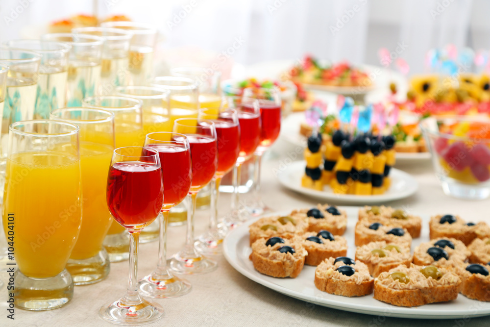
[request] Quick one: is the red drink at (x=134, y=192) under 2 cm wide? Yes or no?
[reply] No
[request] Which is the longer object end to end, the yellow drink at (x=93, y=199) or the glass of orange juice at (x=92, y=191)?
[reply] glass of orange juice
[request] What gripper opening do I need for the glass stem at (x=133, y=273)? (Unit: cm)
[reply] 0.7
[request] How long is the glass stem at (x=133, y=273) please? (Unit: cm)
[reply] 6.8
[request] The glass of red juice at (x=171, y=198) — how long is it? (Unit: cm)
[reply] 15.7
